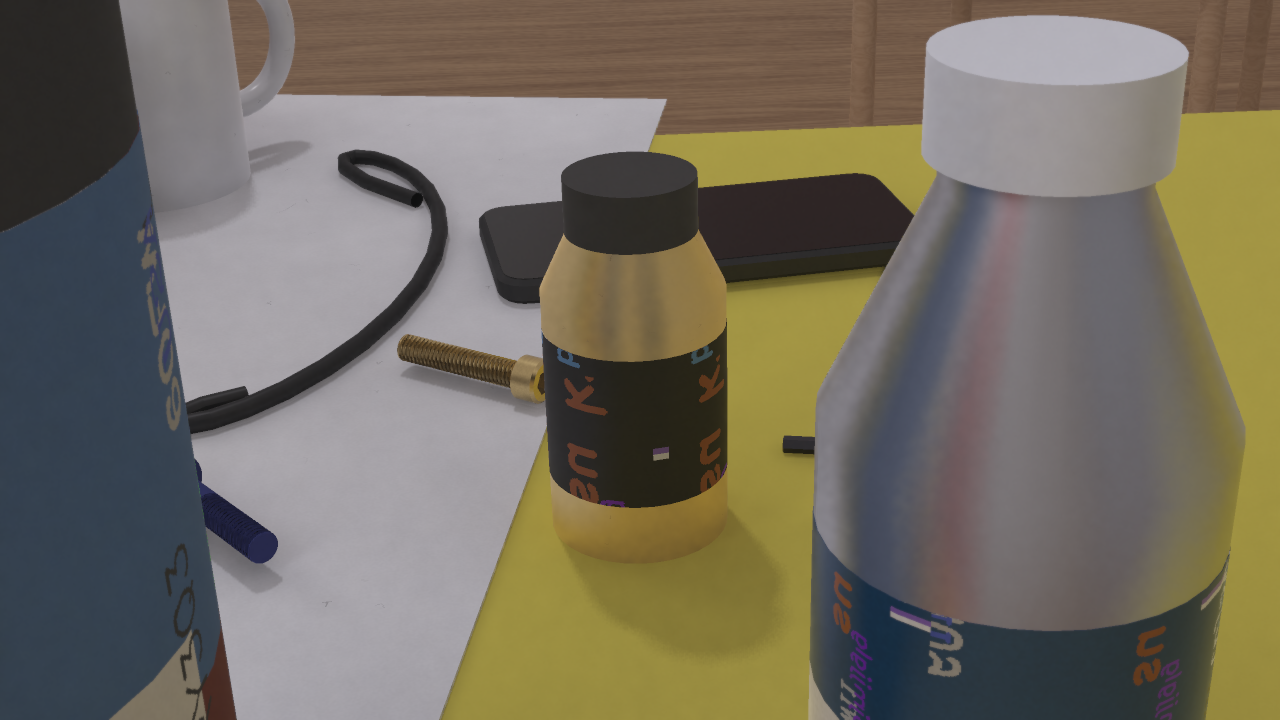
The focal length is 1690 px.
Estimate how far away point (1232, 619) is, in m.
0.363
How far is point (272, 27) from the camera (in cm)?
65.4
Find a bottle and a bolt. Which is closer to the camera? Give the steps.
Bottle: pixel (635, 363), depth ≈ 36.7 cm
Bolt: pixel (478, 366), depth ≈ 46.5 cm
Compare the depths: 36.7 < 46.5
Answer: bottle
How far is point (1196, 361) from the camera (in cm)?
20.2
